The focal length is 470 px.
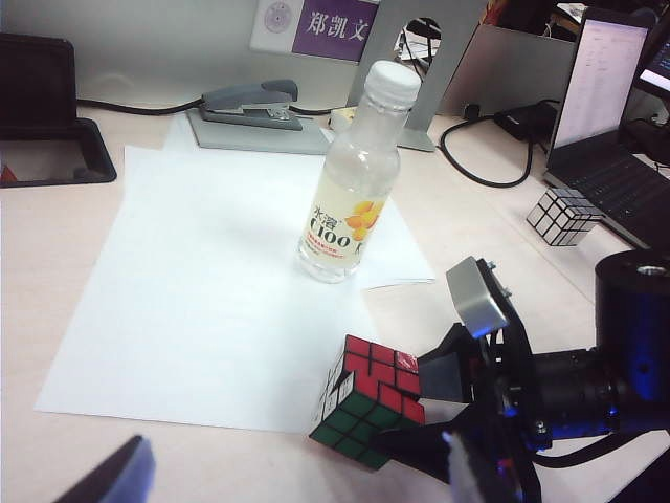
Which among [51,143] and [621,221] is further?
[621,221]

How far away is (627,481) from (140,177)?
0.53 m

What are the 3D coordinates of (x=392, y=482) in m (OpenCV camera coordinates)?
(0.034, 0.163, 0.338)

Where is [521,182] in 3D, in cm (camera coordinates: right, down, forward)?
(29.0, -11.4, 77.7)

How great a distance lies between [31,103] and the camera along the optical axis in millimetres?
482

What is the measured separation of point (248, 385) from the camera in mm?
356

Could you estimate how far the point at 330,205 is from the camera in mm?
411

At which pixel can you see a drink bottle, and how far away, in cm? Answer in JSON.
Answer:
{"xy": [352, 199], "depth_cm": 39.9}

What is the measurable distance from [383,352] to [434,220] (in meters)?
0.31

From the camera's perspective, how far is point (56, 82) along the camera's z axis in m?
0.48

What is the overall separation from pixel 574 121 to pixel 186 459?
78.9cm

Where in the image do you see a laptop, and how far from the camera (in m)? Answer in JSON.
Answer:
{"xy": [617, 126], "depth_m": 0.983}

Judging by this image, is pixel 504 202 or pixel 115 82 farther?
pixel 504 202

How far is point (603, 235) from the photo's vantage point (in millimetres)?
737

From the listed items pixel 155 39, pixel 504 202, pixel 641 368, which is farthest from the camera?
pixel 504 202

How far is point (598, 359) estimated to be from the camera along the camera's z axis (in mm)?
309

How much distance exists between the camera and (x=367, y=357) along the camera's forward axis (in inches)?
12.83

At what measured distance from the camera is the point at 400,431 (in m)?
0.31

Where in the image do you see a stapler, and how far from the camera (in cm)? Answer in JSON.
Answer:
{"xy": [250, 100], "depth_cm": 60.9}

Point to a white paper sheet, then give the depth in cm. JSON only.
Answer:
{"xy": [209, 272], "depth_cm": 42.4}

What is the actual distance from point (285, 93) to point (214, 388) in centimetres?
41.2
